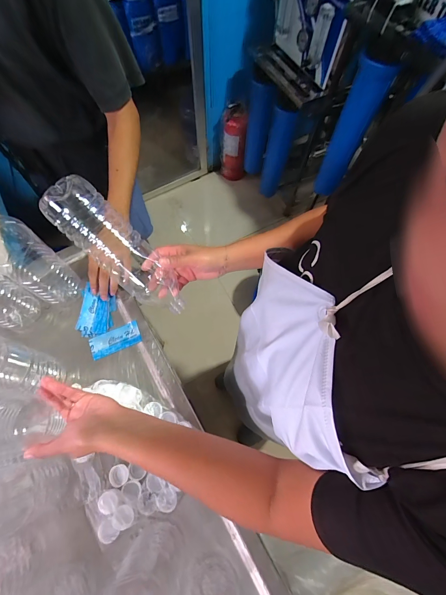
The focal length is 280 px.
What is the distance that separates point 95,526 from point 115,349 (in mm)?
279

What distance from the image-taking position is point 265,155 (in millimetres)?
1626

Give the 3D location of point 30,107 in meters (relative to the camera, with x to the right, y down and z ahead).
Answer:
(-0.413, -0.408, 0.605)

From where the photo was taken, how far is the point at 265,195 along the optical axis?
1773 millimetres

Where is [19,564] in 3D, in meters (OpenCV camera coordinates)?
(-0.298, 0.390, 0.413)

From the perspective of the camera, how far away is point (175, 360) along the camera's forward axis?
137.1 cm

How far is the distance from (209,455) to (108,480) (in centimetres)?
24.6

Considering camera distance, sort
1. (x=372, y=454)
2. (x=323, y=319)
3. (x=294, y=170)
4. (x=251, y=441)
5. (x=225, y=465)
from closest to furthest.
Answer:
1. (x=372, y=454)
2. (x=323, y=319)
3. (x=225, y=465)
4. (x=251, y=441)
5. (x=294, y=170)

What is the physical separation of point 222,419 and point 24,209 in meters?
1.907

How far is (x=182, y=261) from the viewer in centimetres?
44.5

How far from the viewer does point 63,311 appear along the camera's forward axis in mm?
581

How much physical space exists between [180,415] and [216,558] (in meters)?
0.215

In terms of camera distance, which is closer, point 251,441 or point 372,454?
point 372,454

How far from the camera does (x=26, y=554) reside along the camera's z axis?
418mm

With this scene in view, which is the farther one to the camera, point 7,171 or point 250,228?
point 250,228

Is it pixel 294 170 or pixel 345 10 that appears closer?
pixel 345 10

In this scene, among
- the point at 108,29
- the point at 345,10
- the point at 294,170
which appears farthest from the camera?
the point at 294,170

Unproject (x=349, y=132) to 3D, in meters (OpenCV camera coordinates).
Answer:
(0.443, -0.580, 0.988)

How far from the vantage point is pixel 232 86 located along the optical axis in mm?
1356

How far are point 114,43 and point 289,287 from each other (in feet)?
1.910

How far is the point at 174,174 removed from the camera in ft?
6.110

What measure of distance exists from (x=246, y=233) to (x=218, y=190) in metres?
0.317

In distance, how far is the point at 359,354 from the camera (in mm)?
232
